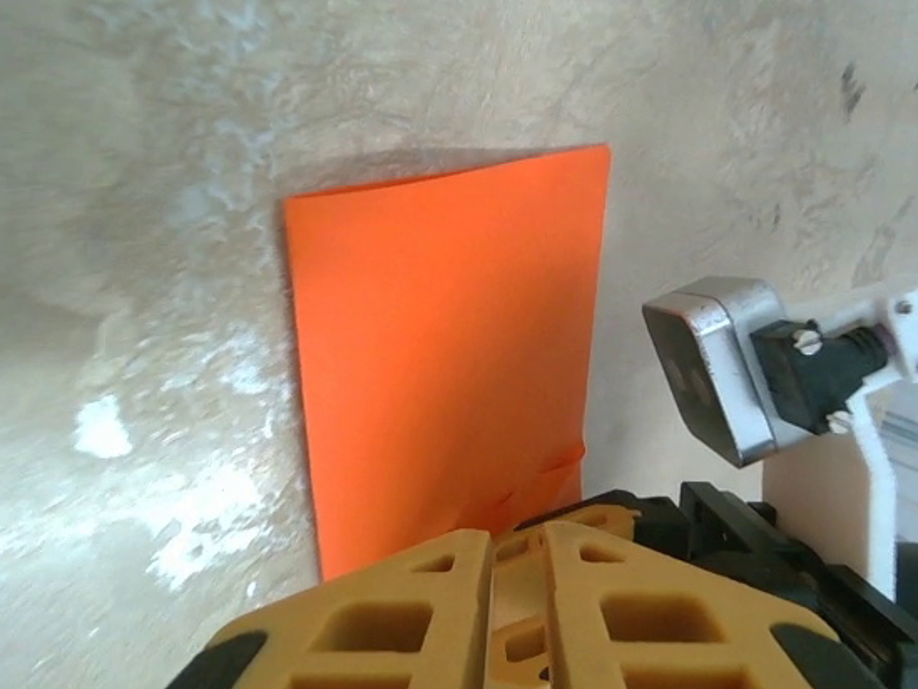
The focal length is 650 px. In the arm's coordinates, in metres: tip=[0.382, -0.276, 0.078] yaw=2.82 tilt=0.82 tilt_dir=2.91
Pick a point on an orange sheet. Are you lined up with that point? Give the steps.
Orange sheet: pixel (443, 290)
Going straight down, the gripper lands at: (296, 406)
Error right in the picture ≈ 0.039 m
Error up in the picture ≈ 0.015 m
Picture right, in the arm's axes = (cos(yaw), sin(yaw)) = (cos(2.82), sin(2.82)) = (-0.949, 0.316)
Picture up, in the arm's axes = (-sin(yaw), cos(yaw)) = (-0.316, -0.949)
Move = error right · picture right + error up · picture up = 0.039 · (-0.949, 0.316) + 0.015 · (-0.316, -0.949) = (-0.042, -0.002) m
Goal = tip + move = (0.382, -0.276) + (-0.042, -0.002) = (0.340, -0.278) m
Length of the move = √((-0.042)² + (-0.002)²) = 0.042 m
Lined up (within 0.02 m)? 0.042 ≥ 0.02, so no
